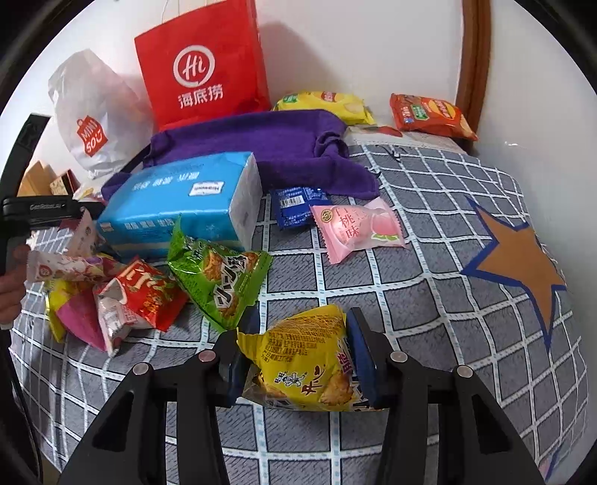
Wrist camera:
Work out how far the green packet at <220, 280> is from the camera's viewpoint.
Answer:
About 140 millimetres from the camera.
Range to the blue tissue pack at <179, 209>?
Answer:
About 149 millimetres from the camera.
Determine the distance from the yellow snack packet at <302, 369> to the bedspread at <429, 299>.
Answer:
117 millimetres or so.
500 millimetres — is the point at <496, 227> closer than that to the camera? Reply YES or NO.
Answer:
YES.
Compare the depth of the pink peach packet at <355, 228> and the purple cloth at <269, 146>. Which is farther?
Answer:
The purple cloth lies farther out.
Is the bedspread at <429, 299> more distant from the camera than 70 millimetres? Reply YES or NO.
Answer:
YES.
